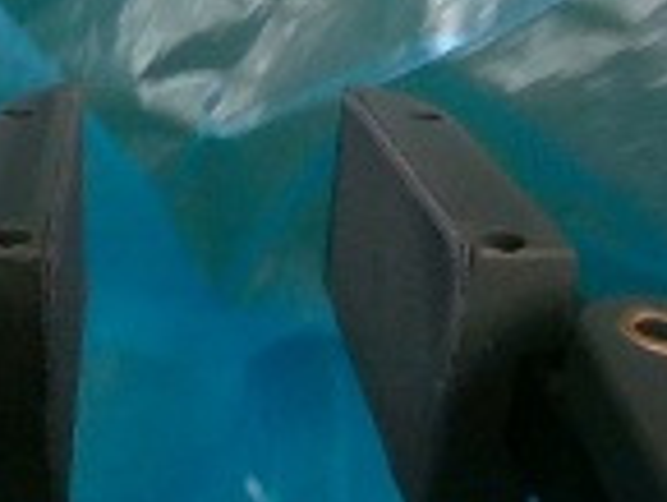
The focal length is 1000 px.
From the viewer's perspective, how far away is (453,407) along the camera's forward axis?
0.084m

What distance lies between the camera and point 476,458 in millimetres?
86

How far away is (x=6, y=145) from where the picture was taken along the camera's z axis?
0.090m

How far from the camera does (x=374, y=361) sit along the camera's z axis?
100mm

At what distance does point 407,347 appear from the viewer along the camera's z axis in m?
0.091

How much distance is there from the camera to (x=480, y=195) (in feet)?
0.288

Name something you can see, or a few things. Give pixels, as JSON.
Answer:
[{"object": "blue bag", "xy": [227, 20]}]

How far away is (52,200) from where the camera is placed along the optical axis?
8.1 centimetres
